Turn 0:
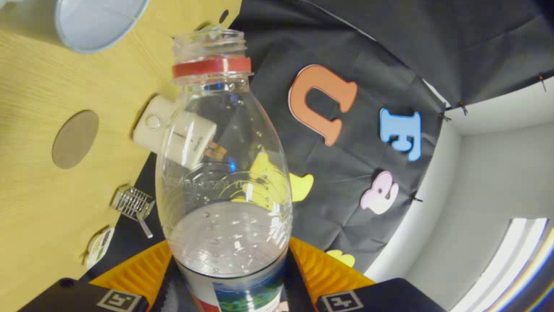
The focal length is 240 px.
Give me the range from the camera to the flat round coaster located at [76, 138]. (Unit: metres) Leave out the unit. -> 0.288
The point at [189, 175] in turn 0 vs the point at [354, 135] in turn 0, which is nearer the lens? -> point at [189, 175] in turn 0
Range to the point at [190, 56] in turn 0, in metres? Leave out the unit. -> 0.080
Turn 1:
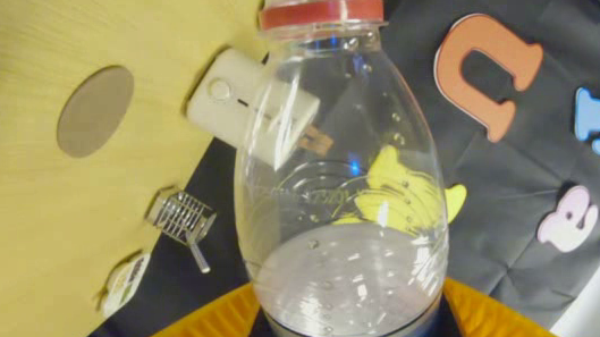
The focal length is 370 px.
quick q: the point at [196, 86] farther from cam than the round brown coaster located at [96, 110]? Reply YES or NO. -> YES
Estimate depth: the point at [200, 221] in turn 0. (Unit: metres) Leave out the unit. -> 0.088
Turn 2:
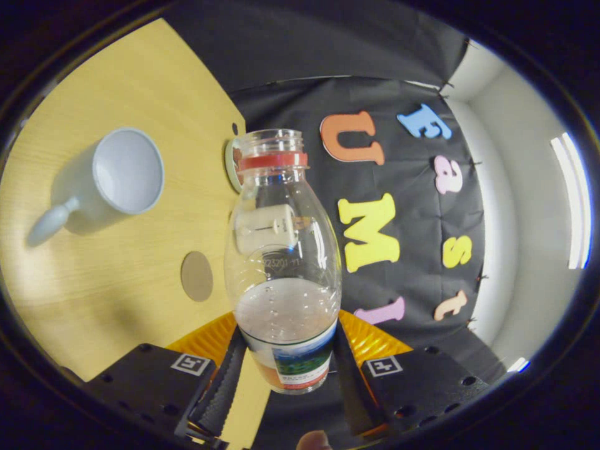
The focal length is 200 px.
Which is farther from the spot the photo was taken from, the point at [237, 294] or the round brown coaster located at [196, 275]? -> round brown coaster located at [196, 275]
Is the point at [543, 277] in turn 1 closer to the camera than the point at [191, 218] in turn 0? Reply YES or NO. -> NO
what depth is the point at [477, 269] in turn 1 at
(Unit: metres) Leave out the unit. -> 0.992
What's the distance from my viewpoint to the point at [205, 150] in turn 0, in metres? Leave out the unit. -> 0.084
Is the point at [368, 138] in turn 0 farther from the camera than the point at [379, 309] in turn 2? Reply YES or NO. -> YES
